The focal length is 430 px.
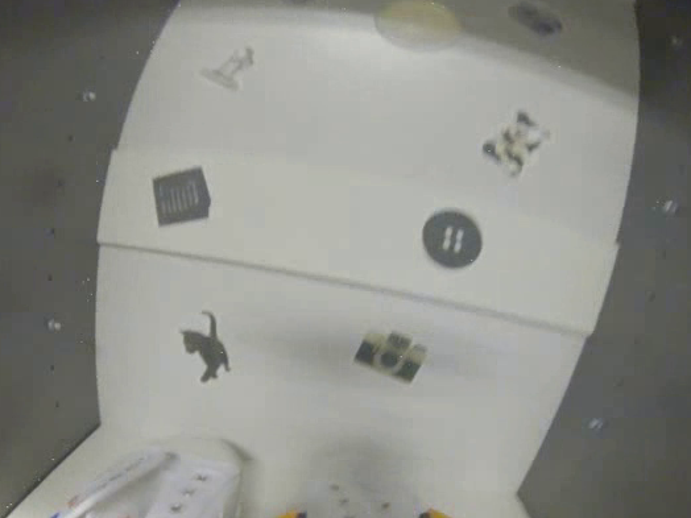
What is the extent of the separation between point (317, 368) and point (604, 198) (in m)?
0.22

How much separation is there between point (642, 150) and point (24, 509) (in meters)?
0.46

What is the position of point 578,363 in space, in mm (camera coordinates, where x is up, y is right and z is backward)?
(-73, 156, -246)

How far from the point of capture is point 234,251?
9.65 inches

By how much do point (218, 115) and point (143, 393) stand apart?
21.4 cm

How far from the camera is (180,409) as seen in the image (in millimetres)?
254

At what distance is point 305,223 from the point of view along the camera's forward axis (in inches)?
9.56

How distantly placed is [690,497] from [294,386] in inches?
9.28

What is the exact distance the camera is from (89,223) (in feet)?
0.77

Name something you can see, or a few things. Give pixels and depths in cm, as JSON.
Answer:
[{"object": "white back panel", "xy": [297, 397], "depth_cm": 25.1}]

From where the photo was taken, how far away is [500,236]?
0.787 feet

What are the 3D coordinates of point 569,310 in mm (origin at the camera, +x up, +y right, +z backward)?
(-31, 141, -242)

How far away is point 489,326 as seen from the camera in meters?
0.24

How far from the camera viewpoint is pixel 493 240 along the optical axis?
24.0cm

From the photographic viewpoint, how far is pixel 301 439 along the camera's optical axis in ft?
0.83
